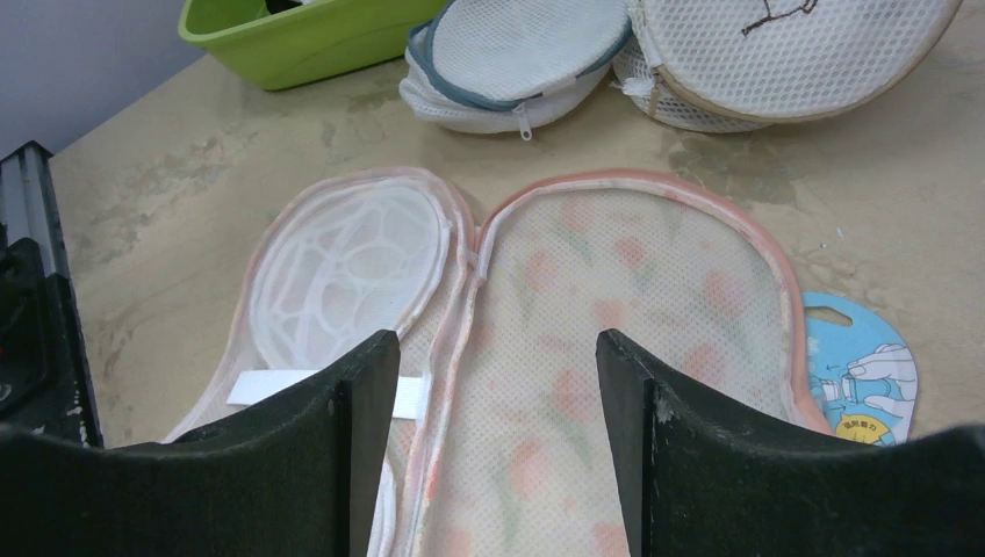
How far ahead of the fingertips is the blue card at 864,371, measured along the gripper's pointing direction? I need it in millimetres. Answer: 33
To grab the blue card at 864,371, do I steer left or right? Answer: right
